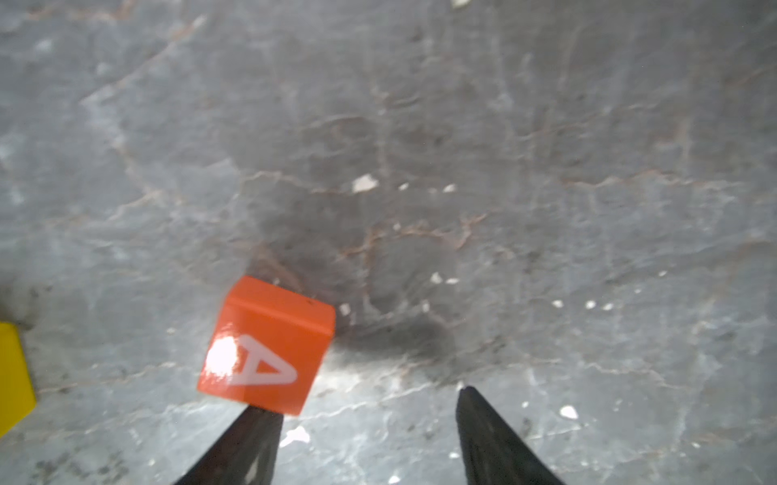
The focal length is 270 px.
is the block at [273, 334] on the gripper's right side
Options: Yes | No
No
